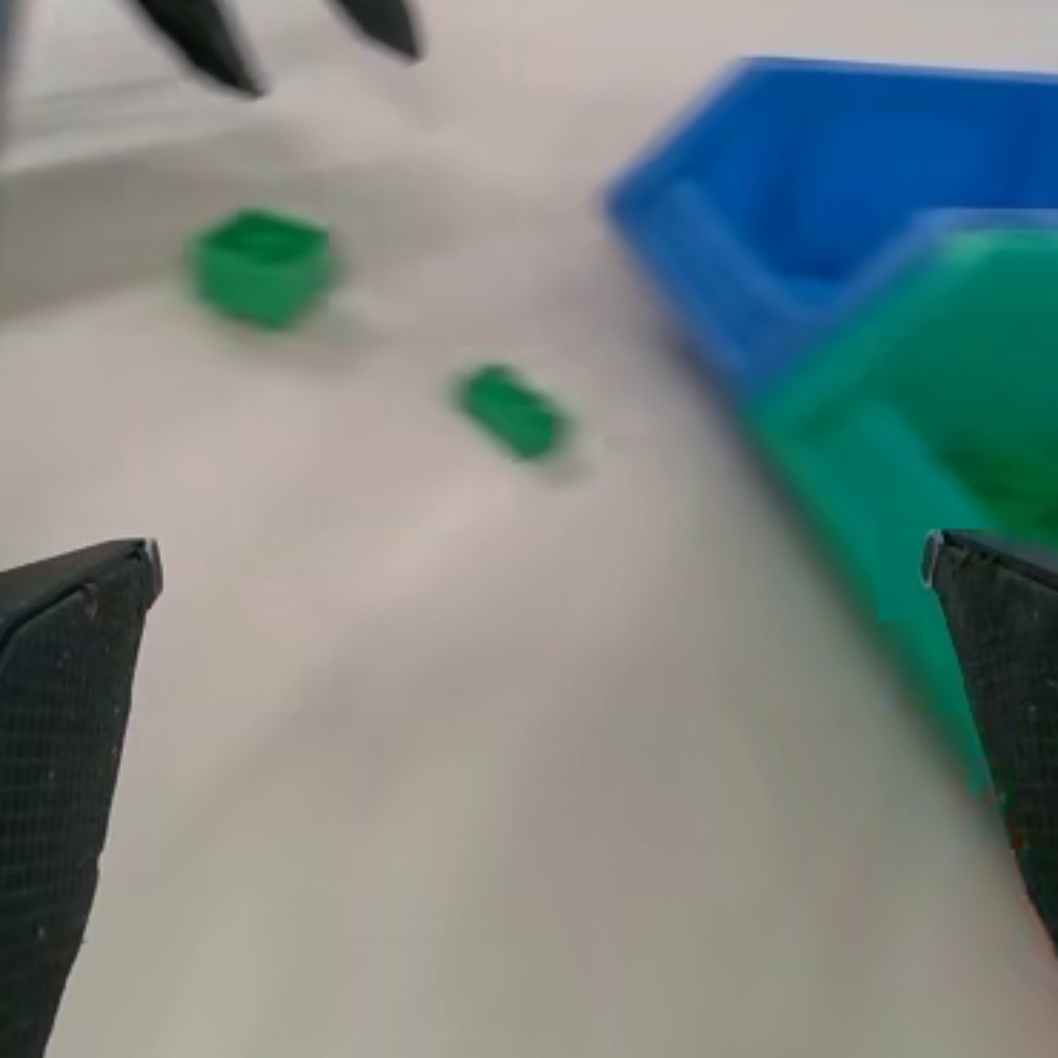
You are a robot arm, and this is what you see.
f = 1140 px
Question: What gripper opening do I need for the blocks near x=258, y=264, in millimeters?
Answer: 42 millimeters

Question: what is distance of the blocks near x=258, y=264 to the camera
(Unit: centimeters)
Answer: 32.5 centimeters

